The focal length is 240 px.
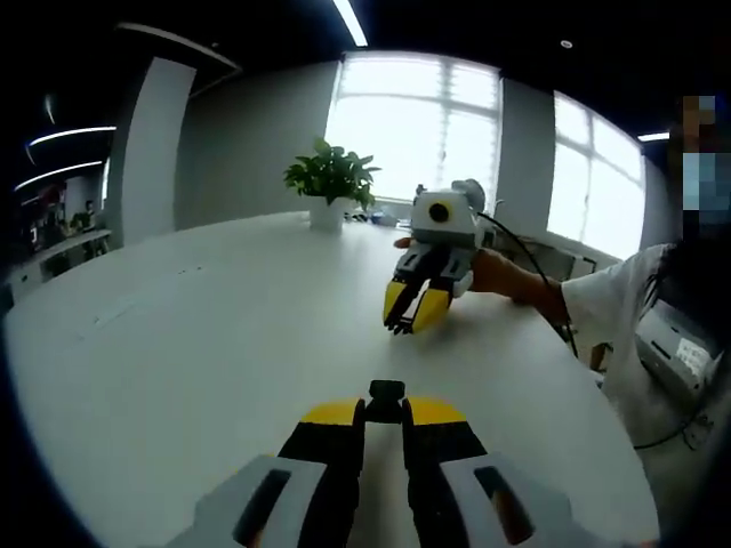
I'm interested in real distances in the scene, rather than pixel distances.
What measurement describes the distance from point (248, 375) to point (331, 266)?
12.16 inches

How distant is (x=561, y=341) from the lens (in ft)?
0.850

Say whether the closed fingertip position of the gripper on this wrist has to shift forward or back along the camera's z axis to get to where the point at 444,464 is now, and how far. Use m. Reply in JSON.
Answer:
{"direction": "back", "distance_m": 0.069}

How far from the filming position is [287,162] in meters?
2.148

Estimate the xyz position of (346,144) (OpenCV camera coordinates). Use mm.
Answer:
(-298, -1444, 2124)

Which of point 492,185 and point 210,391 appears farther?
point 492,185

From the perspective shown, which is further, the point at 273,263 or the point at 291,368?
the point at 273,263

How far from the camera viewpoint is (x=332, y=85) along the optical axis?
180.2 centimetres

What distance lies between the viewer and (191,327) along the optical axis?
20.4 centimetres

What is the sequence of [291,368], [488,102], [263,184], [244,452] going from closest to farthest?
[244,452], [291,368], [488,102], [263,184]

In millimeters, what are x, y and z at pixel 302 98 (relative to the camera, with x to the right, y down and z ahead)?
(-779, -1985, 1880)

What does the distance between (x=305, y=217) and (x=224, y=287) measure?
41.28 inches

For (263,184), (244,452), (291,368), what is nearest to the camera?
(244,452)

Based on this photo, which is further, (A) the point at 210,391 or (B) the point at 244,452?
(A) the point at 210,391

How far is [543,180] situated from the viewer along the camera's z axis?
1.816 meters

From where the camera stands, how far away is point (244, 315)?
248 millimetres

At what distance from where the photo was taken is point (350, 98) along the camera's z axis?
76.17 inches

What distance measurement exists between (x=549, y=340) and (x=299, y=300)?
0.340 metres

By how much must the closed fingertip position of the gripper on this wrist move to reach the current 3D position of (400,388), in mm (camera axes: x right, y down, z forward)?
(16, 5, 1)

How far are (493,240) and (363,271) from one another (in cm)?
188.9

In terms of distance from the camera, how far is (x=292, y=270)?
0.411m

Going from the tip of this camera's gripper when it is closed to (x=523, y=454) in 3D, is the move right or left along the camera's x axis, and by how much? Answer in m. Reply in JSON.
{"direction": "right", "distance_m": 0.103}

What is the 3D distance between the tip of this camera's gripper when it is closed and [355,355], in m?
0.089

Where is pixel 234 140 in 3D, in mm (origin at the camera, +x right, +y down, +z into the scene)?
(-1670, -1730, 2103)

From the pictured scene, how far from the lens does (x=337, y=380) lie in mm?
178

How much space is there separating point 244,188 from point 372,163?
1.469m

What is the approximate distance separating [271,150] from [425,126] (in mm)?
1620
